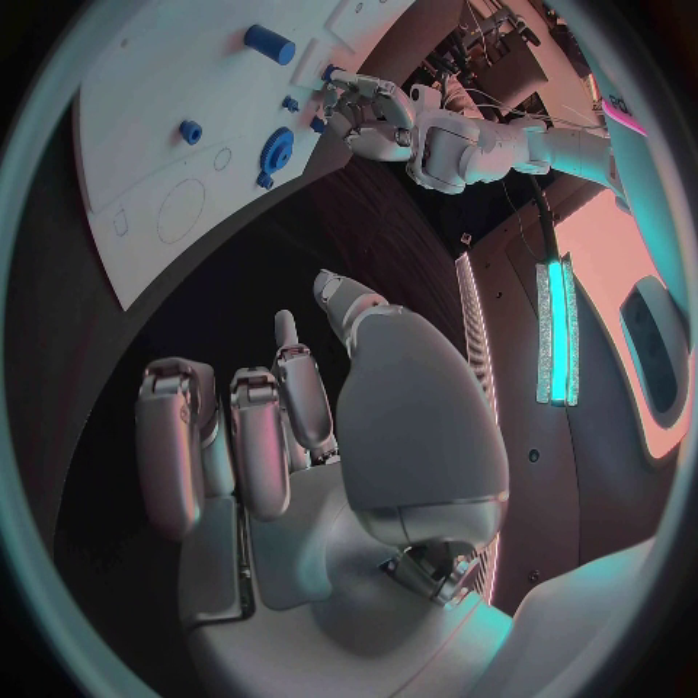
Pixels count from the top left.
depth of point <204, 172> Answer: 0.136 m
distance camera point <250, 192> Answer: 0.243 m
Guess how far point <471, 233> is from the lens. Answer: 2.269 m
Say the depth of point <210, 242>. Answer: 0.248 m
Report the depth value at point <482, 229>. Answer: 2.196 m
Which is closest to the camera between point <188, 207> and point <284, 175>? Answer: point <188, 207>
How much distance lies between point <204, 172> and point <250, 192>, point to point? Answer: 0.118 m
